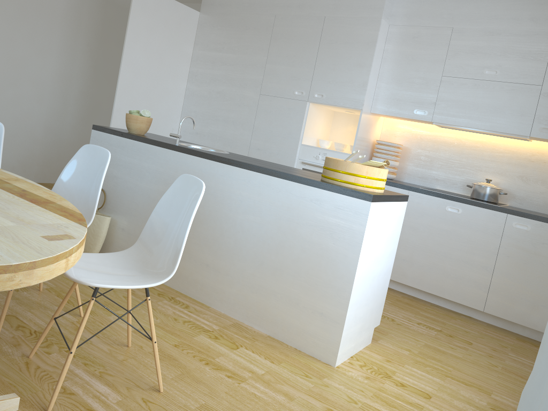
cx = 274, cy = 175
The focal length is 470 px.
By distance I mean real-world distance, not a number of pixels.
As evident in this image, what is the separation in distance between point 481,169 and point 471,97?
73 centimetres

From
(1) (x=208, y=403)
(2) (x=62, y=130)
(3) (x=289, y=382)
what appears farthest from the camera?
(2) (x=62, y=130)

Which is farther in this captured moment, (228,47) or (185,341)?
(228,47)

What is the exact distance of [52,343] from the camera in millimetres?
2205

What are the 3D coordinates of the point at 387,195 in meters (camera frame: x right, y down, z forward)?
(0.63, 0.11, 2.63)

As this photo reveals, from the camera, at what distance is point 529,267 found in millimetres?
3633

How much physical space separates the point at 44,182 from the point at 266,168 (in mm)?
4187

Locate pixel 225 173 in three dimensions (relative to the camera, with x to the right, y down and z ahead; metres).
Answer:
(-0.31, -0.02, 3.00)

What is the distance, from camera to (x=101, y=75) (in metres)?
6.26

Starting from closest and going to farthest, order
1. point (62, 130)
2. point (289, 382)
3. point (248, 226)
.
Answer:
point (289, 382) → point (248, 226) → point (62, 130)

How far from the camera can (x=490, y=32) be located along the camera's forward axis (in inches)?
159

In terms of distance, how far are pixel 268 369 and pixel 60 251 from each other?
143 cm

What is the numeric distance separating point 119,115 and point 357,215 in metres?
3.35

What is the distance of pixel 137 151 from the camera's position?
11.3 feet

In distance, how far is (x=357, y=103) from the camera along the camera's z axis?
447 cm

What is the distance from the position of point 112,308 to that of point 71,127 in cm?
399

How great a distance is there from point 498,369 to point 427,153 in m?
2.24

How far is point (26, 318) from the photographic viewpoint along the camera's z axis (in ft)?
7.85

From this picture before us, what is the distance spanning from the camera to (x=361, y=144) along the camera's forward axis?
459 cm

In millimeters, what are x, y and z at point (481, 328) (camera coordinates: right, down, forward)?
(1615, 1190, 3679)

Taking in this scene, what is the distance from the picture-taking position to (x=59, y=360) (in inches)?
81.6

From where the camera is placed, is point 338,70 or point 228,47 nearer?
point 338,70

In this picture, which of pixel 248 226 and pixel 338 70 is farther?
pixel 338 70
